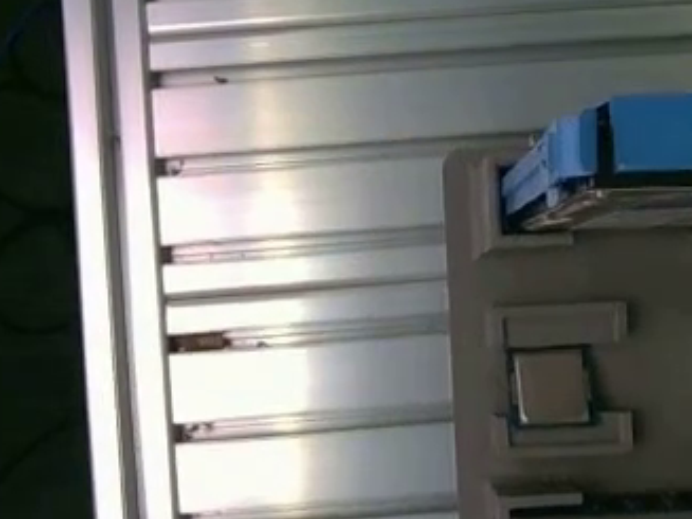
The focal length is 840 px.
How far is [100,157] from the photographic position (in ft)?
1.266

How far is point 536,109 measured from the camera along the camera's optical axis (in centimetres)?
37.9

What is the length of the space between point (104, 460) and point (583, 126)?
0.266 metres

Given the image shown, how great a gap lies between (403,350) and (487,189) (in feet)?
0.280

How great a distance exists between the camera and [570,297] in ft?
1.196

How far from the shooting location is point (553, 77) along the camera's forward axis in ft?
1.246

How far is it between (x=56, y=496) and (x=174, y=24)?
98.8 centimetres

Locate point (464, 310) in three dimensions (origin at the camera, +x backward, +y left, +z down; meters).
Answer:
(-0.367, -0.052, 0.022)

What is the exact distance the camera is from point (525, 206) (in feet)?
0.975

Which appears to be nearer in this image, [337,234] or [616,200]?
[616,200]

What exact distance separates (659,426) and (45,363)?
3.370 ft

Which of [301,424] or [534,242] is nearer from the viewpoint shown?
[534,242]

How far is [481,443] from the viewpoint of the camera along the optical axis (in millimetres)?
363

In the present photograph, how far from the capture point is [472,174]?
36.1 centimetres

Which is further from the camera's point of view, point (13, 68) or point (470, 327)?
point (13, 68)

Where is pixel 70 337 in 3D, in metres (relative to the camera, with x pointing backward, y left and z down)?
(-1.218, 0.389, 0.111)

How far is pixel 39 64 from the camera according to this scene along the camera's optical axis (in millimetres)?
1244

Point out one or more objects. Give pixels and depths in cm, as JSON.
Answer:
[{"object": "small square chip", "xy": [555, 388], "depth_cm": 35.5}]
